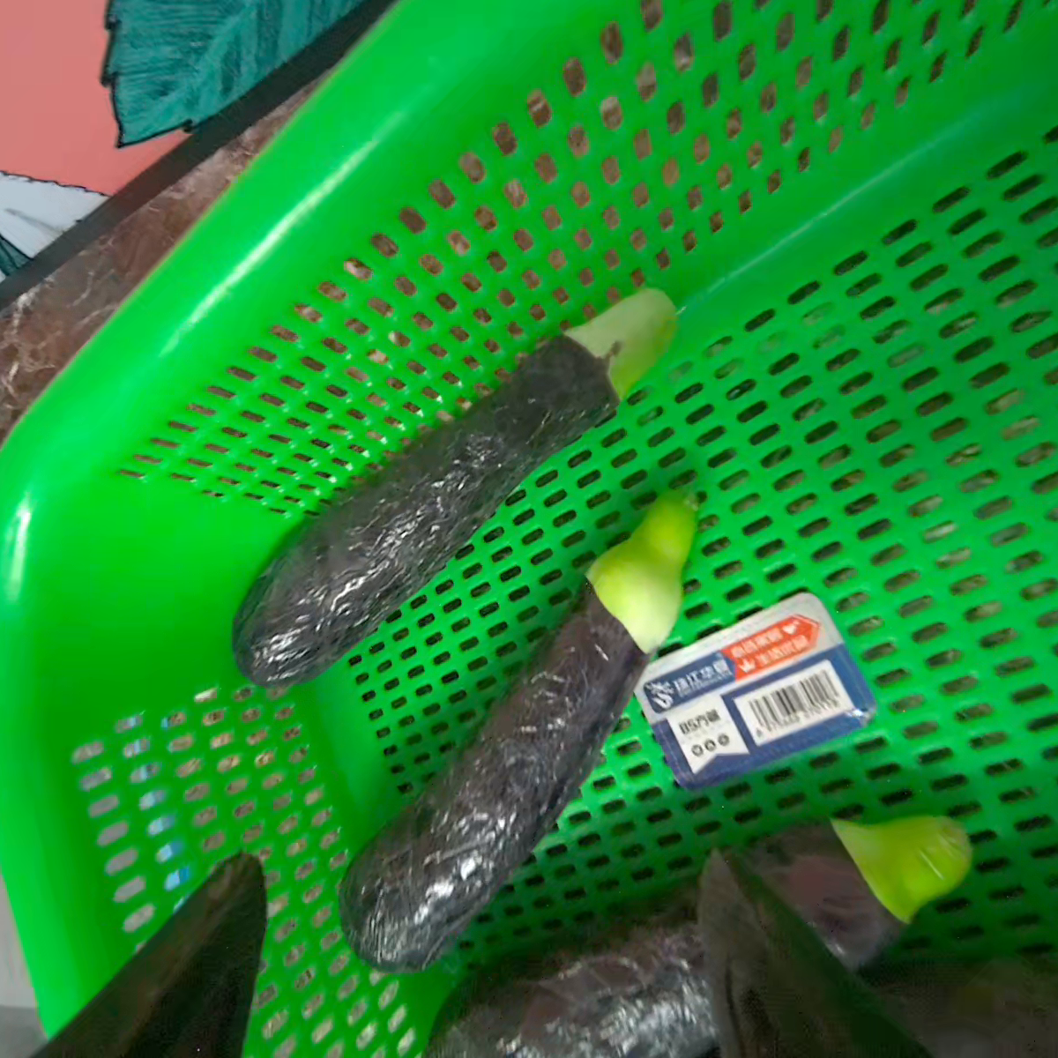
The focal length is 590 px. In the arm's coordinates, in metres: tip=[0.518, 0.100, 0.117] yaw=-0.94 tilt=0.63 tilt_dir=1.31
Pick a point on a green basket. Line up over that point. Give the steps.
Green basket: at (50, 597)
Going straight down, the gripper lands at: (583, 760)
Error right in the picture ≈ -0.123 m
Error up in the picture ≈ 0.038 m
Picture right, in the arm's axes = (cos(yaw), sin(yaw)) = (cos(-0.94), sin(-0.94)) = (0.590, -0.808)
Picture up, in the arm's axes = (-sin(yaw), cos(yaw)) = (0.808, 0.590)
Move = error right * picture right + error up * picture up = -0.123 * (0.590, -0.808) + 0.038 * (0.808, 0.590) = (-0.042, 0.122) m
Goal = tip + move = (0.518, 0.100) + (-0.042, 0.122) = (0.476, 0.222) m
Length of the move = sqrt((-0.042)^2 + 0.122^2) = 0.129 m
Already lined up (within 0.02 m)? 0.129 >= 0.02, so no
